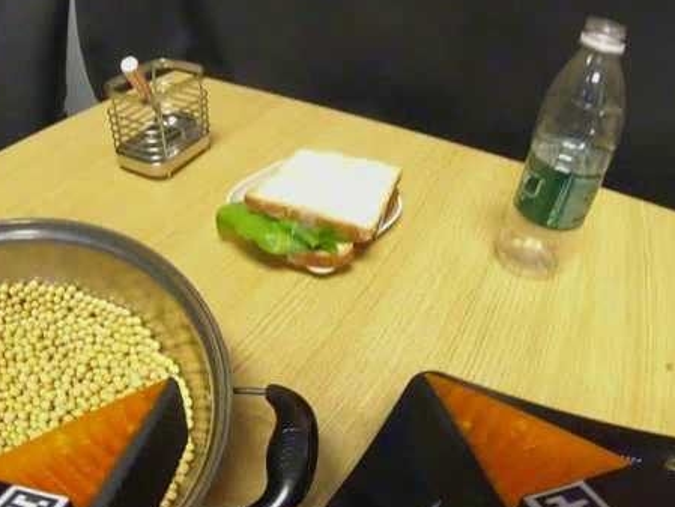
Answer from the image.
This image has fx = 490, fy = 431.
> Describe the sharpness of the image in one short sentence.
The image is slightly soft and blurry, with little fine detail.
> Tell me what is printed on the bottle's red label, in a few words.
The label is green, not red.
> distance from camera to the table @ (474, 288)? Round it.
38 cm.
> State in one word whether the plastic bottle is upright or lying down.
Upright
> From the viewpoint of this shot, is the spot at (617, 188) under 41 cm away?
No.
